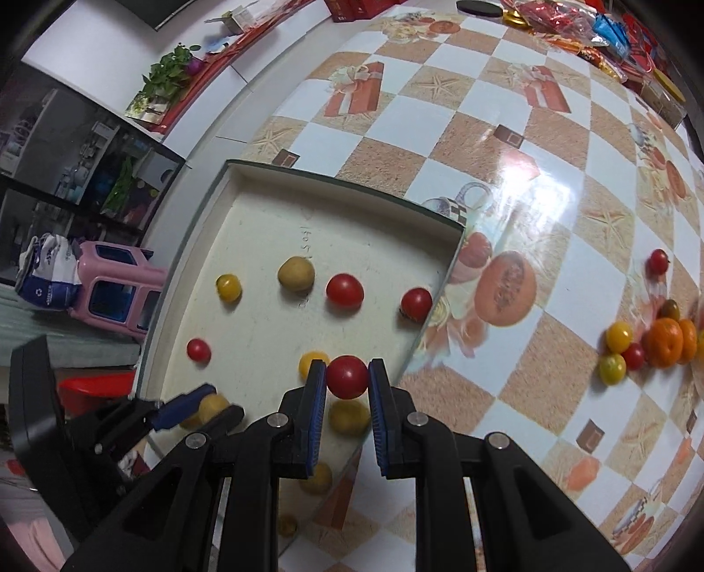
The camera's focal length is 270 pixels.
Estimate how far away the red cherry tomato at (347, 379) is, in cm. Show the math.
Physical size ≈ 2.0 cm
Opposite edges: (347, 355), (347, 399)
Apparent size = 399 − 355 = 44 px
Depth = focal length × physical size / apparent size = 270 × 2.0 / 44 = 12.3 cm
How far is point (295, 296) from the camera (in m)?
0.197
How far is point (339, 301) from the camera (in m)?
0.170
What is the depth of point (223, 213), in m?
0.231
